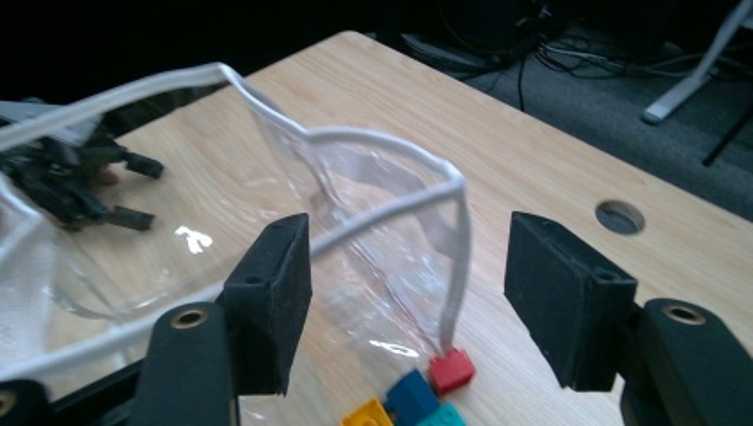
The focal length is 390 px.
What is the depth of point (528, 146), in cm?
48.5
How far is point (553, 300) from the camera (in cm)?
8.0
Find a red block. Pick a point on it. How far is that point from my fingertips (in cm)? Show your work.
Where the fingertips would meet: at (406, 235), depth ≈ 11.2 cm
Red block: at (450, 368), depth ≈ 29.2 cm
Ahead = object depth - fingertip depth = 29.2 - 11.2 = 18.0 cm
Right of the fingertips ≈ 4.7 cm
Down from the fingertips ≈ 11.1 cm
Distance = √(ahead² + right² + down²) = √(18.0² + 4.7² + 11.1²) = 21.7 cm
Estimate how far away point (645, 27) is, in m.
1.513
